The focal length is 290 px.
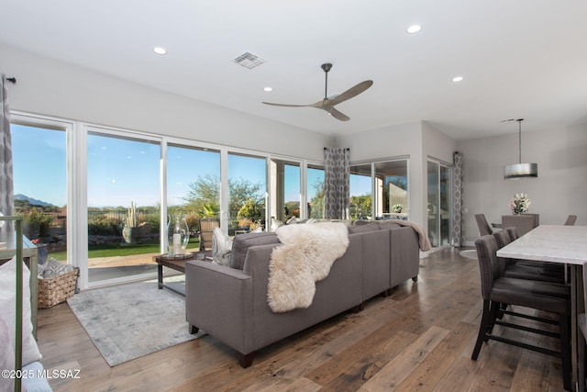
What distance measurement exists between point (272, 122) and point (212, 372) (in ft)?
15.9

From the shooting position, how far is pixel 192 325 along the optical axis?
2.50 m

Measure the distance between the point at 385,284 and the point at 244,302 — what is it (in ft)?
6.74

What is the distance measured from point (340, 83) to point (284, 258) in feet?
9.45

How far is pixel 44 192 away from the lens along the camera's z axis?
3.61m

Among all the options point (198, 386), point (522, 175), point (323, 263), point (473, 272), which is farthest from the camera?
point (522, 175)

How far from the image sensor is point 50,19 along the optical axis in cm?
273

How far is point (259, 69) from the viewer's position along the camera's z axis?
3686 millimetres

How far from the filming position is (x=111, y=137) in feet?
13.4

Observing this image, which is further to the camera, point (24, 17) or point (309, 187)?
point (309, 187)

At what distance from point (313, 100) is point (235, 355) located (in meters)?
3.87

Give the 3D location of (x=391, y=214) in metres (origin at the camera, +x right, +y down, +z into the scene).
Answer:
(2.16, 0.41, 6.48)

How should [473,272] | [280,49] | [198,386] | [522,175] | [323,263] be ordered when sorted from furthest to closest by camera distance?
[522,175], [473,272], [280,49], [323,263], [198,386]

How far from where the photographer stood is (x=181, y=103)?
182 inches

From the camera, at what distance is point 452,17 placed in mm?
2660

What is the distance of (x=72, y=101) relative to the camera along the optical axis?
3.64 metres

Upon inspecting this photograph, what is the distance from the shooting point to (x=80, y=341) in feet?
7.82

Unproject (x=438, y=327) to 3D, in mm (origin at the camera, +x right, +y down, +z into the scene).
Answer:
(1313, 1184, 2643)

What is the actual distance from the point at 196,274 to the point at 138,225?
2.48 meters

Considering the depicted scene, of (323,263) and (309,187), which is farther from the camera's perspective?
(309,187)

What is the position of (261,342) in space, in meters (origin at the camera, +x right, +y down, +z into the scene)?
(-0.22, 1.04, 2.06)

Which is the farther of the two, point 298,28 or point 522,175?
point 522,175

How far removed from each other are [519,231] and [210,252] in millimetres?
5176
